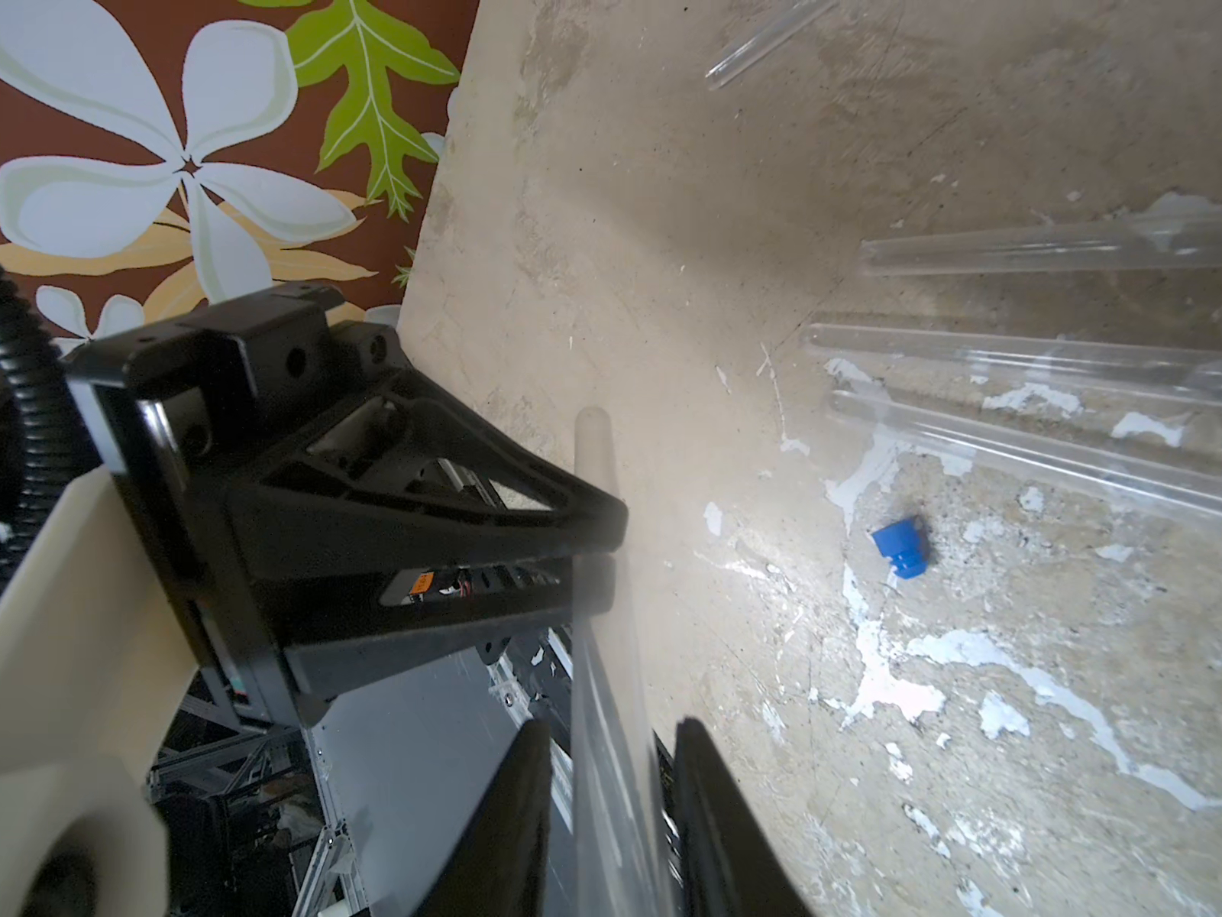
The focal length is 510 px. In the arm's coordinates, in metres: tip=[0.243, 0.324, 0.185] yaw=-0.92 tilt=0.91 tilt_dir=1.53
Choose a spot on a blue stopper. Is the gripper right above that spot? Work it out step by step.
Blue stopper: pixel (897, 539)
Going straight down, the gripper lands at: (610, 750)
Offset right in the picture: about 0.003 m
Offset up in the picture: about 0.028 m
Picture right, in the arm's axes = (cos(yaw), sin(yaw)) = (cos(-0.92), sin(-0.92)) = (0.606, -0.796)
Picture up, in the arm's axes = (-sin(yaw), cos(yaw)) = (0.796, 0.606)
Move = offset right * picture right + offset up * picture up = 0.003 * (0.606, -0.796) + 0.028 * (0.796, 0.606) = (0.024, 0.015) m
Target = tip + move = (0.243, 0.324) + (0.024, 0.015) = (0.267, 0.339) m
Distance to move = sqrt(0.024^2 + 0.015^2) = 0.028 m
Lined up (within 0.02 m)? 0.028 >= 0.02, so no
